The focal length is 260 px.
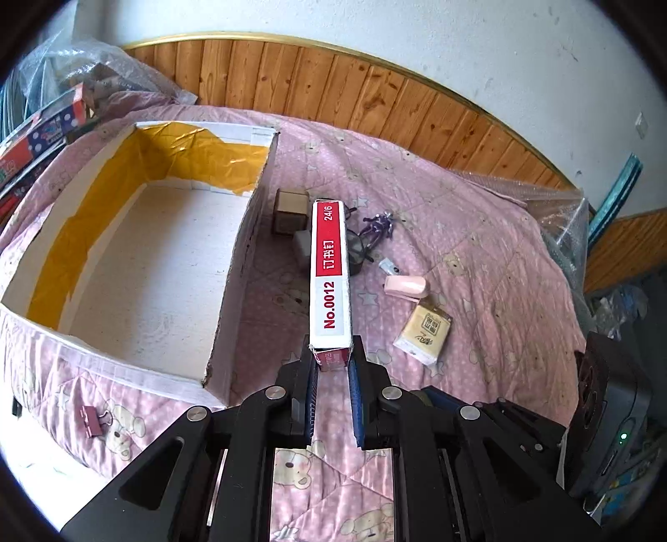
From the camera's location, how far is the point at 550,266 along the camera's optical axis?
0.550 metres

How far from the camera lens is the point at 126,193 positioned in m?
0.279

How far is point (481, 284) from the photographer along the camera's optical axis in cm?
40.7

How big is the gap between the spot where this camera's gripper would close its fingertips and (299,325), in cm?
15.2

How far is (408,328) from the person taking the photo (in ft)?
0.941

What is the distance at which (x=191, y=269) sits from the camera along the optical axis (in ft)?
0.912

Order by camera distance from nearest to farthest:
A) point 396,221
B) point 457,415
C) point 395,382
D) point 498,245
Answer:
point 457,415
point 395,382
point 396,221
point 498,245

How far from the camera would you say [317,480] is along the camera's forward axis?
0.184m

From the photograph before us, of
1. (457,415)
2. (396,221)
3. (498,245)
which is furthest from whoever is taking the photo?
(498,245)

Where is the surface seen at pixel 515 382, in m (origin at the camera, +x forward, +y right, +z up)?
(0.303, 0.291, -0.167)

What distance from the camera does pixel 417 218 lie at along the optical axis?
463mm

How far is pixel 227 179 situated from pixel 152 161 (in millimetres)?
132

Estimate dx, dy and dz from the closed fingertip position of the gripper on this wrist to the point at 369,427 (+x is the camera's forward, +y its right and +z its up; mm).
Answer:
(-63, 12, -10)

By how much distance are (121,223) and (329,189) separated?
1.149 feet

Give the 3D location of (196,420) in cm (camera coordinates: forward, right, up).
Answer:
(6.1, -4.0, -4.3)

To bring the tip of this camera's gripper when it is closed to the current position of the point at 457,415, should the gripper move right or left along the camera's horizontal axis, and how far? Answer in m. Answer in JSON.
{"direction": "right", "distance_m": 0.040}

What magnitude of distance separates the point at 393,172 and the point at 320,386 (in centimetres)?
48.9

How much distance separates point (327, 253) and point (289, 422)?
0.064 meters

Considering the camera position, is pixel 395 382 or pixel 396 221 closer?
pixel 395 382

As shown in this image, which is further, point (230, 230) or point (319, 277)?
point (230, 230)

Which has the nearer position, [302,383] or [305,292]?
[302,383]

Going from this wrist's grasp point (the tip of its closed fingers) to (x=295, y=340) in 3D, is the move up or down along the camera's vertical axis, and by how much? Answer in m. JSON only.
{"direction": "down", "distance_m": 0.032}

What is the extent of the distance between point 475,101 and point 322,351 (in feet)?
2.454

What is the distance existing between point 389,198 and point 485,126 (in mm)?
421

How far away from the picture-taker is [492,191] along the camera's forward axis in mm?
665

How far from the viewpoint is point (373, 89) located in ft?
1.703

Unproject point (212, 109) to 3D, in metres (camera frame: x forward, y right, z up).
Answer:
(0.539, -0.320, 0.455)
